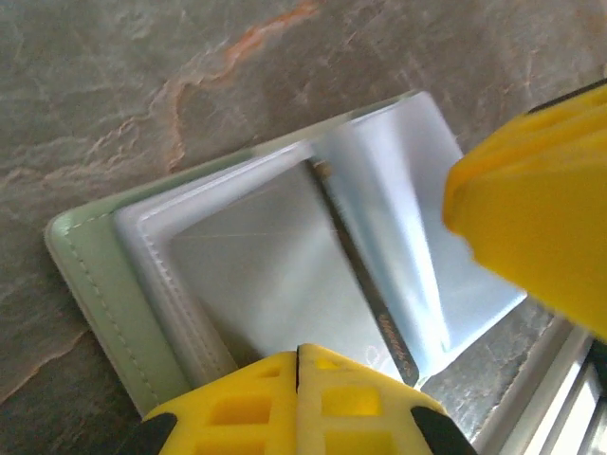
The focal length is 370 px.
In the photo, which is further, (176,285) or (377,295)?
(377,295)

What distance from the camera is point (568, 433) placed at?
215 millimetres

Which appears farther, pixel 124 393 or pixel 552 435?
pixel 552 435

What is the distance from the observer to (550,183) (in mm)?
61

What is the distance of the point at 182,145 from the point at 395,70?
113 millimetres

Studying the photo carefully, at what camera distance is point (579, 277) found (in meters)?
0.061

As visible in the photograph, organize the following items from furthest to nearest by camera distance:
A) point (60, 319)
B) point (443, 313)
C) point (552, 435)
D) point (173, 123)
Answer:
point (552, 435) → point (443, 313) → point (173, 123) → point (60, 319)

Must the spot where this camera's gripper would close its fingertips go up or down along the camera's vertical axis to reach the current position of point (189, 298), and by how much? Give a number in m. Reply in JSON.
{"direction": "up", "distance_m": 0.019}

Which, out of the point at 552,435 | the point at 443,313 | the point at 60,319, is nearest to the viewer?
the point at 60,319

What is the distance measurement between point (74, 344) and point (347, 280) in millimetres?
71

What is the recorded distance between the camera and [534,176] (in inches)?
2.45

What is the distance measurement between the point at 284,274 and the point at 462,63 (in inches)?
7.18

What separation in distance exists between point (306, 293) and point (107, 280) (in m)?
0.049

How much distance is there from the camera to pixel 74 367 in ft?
0.261

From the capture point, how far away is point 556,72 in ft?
1.019

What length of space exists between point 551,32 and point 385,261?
0.328 m

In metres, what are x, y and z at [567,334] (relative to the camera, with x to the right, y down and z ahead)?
(0.173, 0.068, 0.238)

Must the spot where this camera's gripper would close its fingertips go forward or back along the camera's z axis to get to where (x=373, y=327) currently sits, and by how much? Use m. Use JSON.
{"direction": "forward", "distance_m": 0.022}

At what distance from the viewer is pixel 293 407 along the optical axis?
64mm

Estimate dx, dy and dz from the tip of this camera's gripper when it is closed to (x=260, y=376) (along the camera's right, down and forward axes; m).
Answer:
(-0.009, -0.005, -0.018)

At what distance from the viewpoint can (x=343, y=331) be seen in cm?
10.7

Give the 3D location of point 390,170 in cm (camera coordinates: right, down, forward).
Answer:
(3.2, -2.0, 13.0)

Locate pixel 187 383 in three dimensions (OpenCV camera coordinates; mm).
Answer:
(-25, 35, 84)

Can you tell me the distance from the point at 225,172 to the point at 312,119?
5.2cm

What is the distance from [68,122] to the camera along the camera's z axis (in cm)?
8.6

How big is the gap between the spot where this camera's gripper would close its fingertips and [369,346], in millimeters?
28

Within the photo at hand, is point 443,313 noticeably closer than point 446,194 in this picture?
No
